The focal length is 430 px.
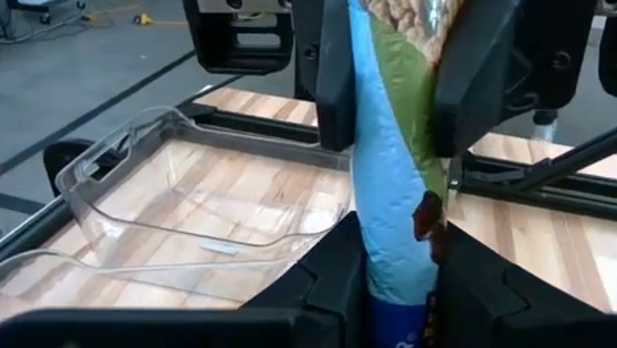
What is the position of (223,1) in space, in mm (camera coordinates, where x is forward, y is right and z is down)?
(151, -29, -60)

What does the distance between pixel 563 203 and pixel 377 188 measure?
54.8cm

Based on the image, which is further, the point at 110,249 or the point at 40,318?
the point at 110,249

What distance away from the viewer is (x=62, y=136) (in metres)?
2.24

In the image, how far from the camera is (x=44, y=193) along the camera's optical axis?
6.151ft

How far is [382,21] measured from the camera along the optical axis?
72 mm

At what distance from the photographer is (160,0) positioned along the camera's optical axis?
14.273 feet

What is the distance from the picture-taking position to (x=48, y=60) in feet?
9.95

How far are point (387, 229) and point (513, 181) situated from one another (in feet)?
1.71

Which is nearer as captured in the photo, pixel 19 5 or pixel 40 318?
pixel 40 318

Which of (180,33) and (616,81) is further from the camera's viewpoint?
(180,33)

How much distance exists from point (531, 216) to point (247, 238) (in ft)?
1.15

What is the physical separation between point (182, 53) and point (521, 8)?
3.40 m

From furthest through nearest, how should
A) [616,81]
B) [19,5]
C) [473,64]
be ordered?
[19,5], [616,81], [473,64]

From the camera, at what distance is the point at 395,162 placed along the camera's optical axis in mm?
76

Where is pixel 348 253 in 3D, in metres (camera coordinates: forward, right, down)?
(0.080, 0.008, 0.015)

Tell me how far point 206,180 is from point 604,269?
1.600 feet

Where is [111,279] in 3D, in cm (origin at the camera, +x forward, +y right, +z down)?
(43.8, -18.8, 10.1)

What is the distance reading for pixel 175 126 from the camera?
65.7 centimetres

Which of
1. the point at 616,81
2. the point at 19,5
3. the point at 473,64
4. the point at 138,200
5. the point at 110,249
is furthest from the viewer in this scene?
the point at 19,5

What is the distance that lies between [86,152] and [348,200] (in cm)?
32.5

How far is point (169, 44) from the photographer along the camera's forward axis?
3.37m

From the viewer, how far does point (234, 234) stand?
0.49 meters
